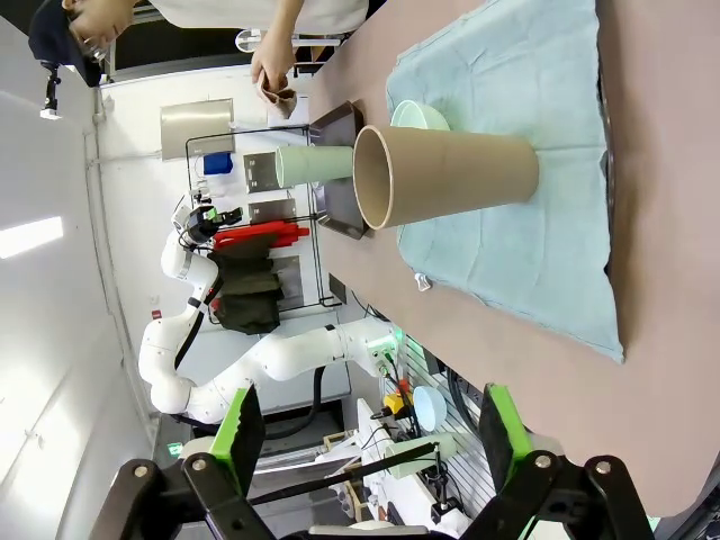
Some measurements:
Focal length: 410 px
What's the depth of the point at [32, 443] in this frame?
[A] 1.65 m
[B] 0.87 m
A
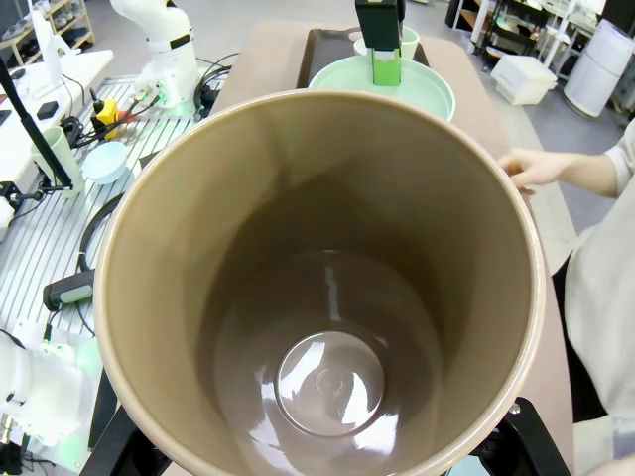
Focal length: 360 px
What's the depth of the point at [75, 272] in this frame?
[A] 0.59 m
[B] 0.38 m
A
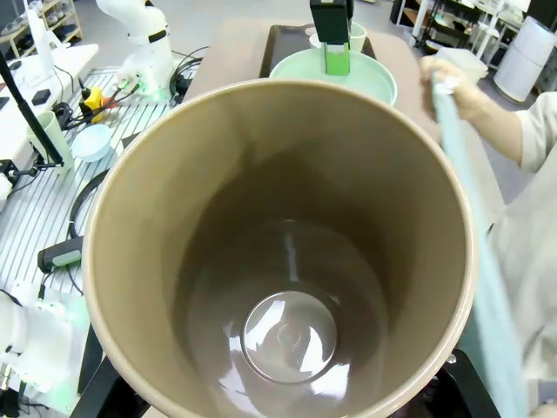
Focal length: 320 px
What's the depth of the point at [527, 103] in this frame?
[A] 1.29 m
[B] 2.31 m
B
